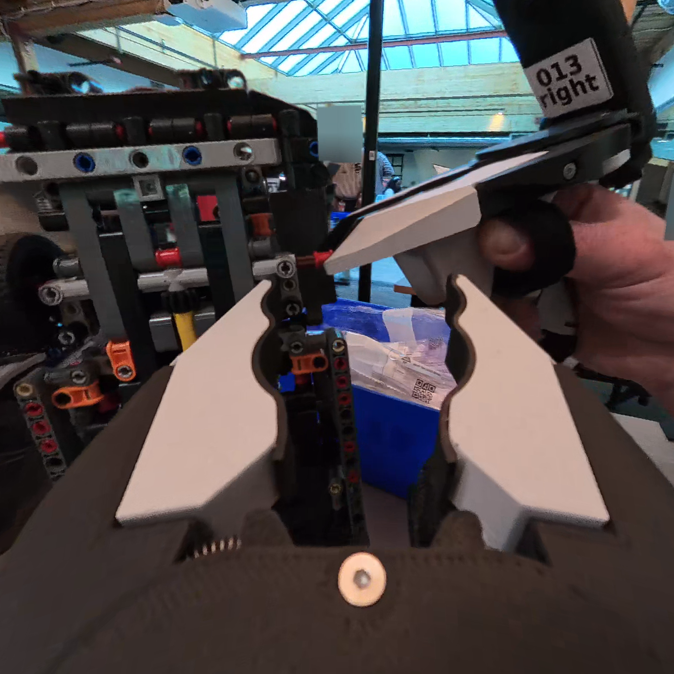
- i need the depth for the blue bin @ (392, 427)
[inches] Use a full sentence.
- The depth of the blue bin @ (392, 427) is 11.8 inches.
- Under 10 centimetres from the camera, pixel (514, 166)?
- no
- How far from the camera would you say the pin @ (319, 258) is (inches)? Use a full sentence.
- Relative to the camera, the pin @ (319, 258) sits at a depth of 5.9 inches.
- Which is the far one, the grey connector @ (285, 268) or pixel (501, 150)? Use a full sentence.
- Comparing how far the grey connector @ (285, 268) and pixel (501, 150) are from the camera, the farther is pixel (501, 150).
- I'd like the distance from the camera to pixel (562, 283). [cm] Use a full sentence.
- From where the picture was taken, pixel (562, 283) is about 18.9 centimetres away.
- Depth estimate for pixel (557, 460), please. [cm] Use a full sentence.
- The distance between the lens and pixel (557, 460) is 6.7 centimetres.
